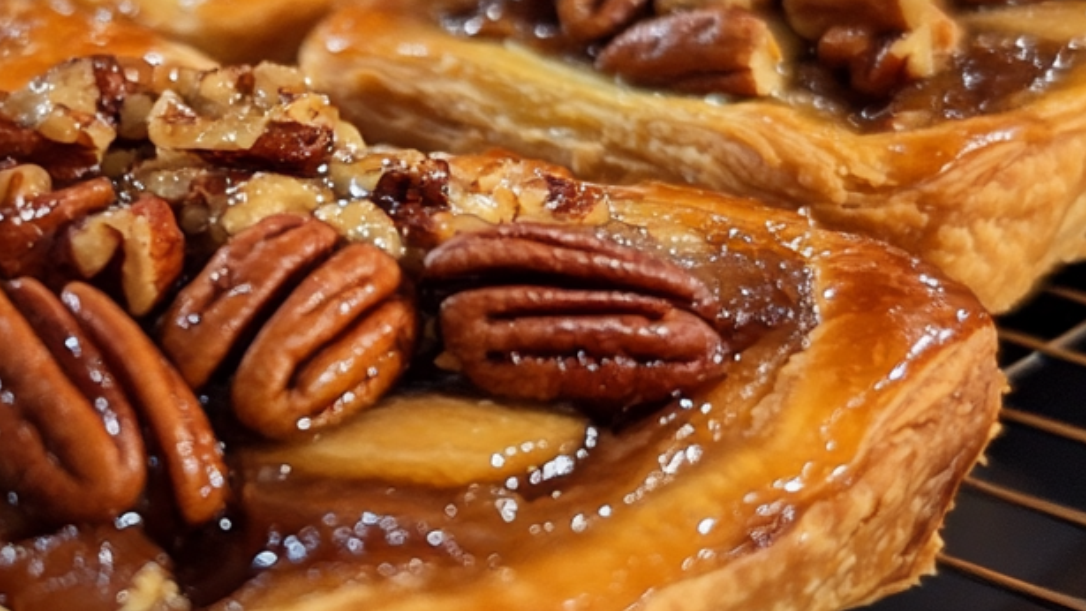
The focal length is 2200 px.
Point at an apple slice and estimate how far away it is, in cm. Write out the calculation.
Position in the image: (435, 444)
Edge pixels: (249, 454), (592, 431)
Size in the image = √((592 - 249)² + (454 - 431)²) = 344 px
True size ≈ 2.6 cm
Depth = focal length · true size / size in the image = 2200 · 2.6 / 344 = 16.6 cm
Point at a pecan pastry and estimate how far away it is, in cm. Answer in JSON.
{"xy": [226, 500], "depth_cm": 15.8}
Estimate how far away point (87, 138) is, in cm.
18.9
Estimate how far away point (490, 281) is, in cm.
17.2
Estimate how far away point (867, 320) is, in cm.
18.0
